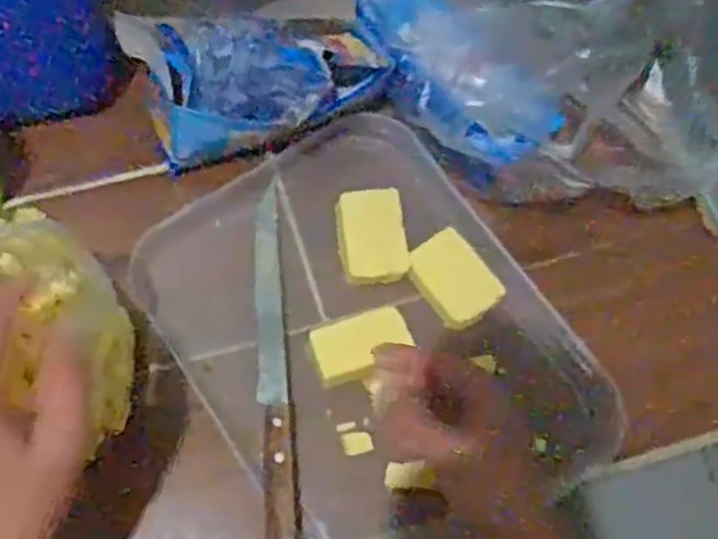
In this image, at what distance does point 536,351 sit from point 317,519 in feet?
0.626

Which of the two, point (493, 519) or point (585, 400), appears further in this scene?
point (585, 400)

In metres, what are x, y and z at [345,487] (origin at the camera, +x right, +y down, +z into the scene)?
(-0.009, 0.144, 0.483)

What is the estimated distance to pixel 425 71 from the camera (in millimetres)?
540

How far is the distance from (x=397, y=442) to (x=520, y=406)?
88 mm

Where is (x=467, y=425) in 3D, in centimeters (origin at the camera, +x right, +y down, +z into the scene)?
(7.2, 10.4, 49.2)

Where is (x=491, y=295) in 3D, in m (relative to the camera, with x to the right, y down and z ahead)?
(0.094, 0.019, 0.531)

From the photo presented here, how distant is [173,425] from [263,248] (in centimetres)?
13.9

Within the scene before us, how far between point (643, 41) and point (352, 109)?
0.748ft

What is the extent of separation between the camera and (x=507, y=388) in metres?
0.511

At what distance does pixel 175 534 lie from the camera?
46.6 cm

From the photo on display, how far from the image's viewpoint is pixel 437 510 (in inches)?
18.51

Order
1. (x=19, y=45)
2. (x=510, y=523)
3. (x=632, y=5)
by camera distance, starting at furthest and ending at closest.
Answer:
(x=632, y=5) → (x=19, y=45) → (x=510, y=523)

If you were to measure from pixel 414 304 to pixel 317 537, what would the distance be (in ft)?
0.565

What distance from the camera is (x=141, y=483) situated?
1.559ft

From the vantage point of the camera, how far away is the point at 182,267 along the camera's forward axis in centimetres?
51.3

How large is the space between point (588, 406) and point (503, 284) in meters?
0.101

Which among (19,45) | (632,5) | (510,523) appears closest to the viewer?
(510,523)

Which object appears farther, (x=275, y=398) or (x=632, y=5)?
(x=632, y=5)

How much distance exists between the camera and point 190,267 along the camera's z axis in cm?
51.5

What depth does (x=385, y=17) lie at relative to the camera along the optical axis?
1.811ft

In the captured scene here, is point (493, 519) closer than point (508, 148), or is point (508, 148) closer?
point (493, 519)

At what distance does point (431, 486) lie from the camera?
47.6cm
